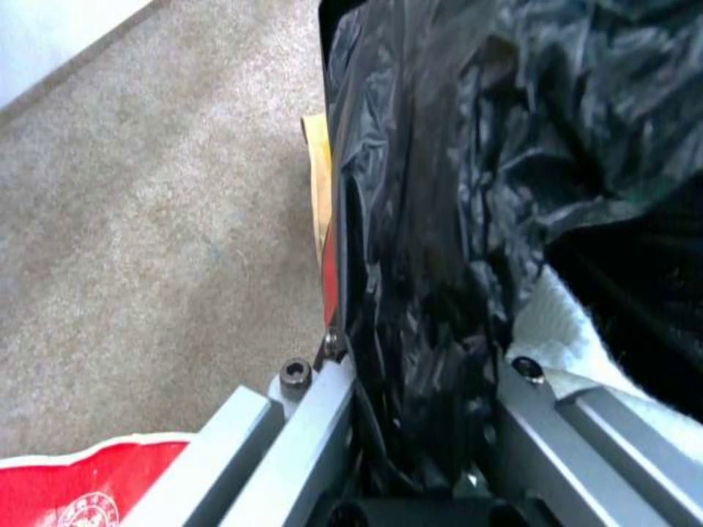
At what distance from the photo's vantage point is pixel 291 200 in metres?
0.460

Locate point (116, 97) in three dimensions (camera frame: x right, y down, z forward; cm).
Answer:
(-29.3, -15.4, 44.6)

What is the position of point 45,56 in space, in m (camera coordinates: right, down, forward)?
(-0.332, -0.167, 0.387)

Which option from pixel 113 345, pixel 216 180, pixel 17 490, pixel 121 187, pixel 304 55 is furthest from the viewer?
pixel 304 55

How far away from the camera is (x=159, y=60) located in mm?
499

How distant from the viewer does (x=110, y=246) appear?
1.201 ft

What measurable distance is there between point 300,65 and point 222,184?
24.8cm

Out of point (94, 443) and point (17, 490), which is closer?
point (17, 490)

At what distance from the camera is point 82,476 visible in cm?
26.6

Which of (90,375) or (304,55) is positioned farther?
(304,55)

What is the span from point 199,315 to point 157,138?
0.193m

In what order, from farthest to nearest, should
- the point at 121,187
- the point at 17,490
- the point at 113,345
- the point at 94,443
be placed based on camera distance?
the point at 121,187 → the point at 113,345 → the point at 94,443 → the point at 17,490

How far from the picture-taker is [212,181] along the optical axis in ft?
1.442

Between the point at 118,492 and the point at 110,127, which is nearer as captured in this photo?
the point at 118,492

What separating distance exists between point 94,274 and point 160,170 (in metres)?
0.121

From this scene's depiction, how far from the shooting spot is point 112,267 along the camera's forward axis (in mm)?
357

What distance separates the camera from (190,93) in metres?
0.491

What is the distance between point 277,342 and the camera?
1.240ft

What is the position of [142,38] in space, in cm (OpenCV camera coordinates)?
(-29.3, -23.7, 50.3)

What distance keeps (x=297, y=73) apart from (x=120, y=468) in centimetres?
48.2

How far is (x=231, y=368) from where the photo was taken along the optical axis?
0.353 m

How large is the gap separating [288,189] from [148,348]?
217mm

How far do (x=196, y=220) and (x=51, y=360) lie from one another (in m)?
0.165
